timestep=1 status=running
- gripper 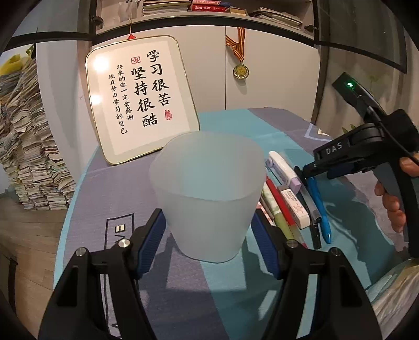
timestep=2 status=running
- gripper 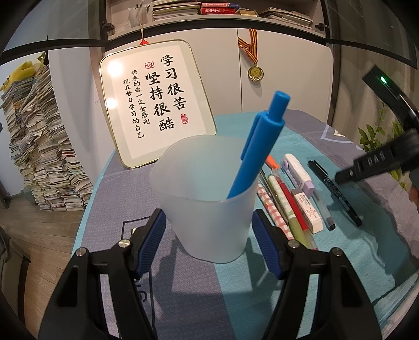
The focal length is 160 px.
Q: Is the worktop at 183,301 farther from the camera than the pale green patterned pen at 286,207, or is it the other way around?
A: the pale green patterned pen
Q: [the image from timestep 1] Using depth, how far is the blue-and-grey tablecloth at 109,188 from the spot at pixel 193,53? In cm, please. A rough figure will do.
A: 53 cm
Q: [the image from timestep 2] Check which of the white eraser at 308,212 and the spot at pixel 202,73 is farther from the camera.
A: the spot at pixel 202,73
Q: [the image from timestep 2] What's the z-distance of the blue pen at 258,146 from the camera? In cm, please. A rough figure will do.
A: 6 cm
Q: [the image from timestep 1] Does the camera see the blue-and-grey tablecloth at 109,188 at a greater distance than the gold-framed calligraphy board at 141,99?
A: nope
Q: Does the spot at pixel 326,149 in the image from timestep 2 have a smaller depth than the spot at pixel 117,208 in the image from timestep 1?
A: nope
